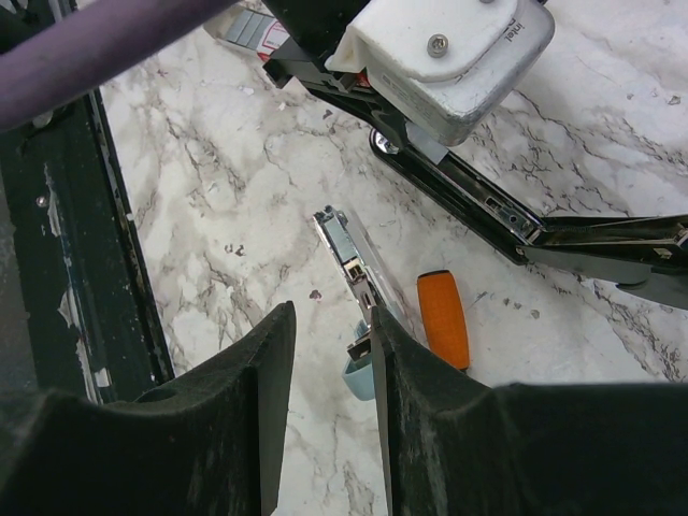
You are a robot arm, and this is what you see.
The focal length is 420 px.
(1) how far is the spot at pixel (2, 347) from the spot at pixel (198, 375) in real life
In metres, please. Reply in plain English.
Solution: About 0.459 m, straight-line.
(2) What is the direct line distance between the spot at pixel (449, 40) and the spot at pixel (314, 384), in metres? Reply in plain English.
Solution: They're about 0.254 m apart.
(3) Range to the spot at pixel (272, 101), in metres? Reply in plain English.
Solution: Approximately 0.375 m.
